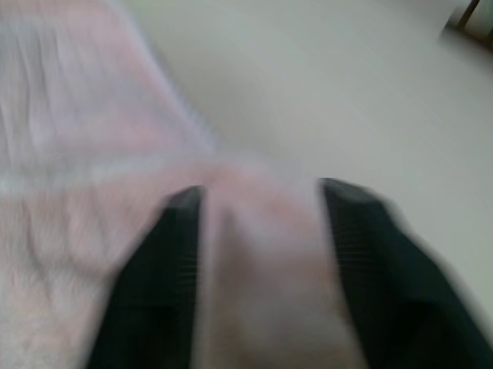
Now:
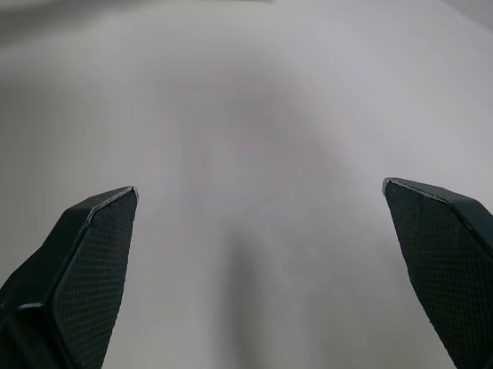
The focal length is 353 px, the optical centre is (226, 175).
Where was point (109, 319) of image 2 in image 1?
on the gripper
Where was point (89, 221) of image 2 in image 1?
on the gripper
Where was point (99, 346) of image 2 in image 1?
on the gripper
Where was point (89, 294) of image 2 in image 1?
on the gripper
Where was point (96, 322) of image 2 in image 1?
on the gripper
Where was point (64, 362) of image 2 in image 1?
on the gripper
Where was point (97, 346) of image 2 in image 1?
on the gripper
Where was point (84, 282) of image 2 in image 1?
on the gripper
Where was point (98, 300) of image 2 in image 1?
on the gripper
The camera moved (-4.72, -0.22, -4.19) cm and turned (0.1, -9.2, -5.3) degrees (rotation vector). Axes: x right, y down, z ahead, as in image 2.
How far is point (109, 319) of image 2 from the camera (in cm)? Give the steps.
Match in image 1: it moves with the camera, so can't triangulate
Estimated depth ~ 7.8 cm
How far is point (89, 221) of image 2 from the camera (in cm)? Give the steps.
Match in image 1: it moves with the camera, so can't triangulate
Estimated depth ~ 7.0 cm
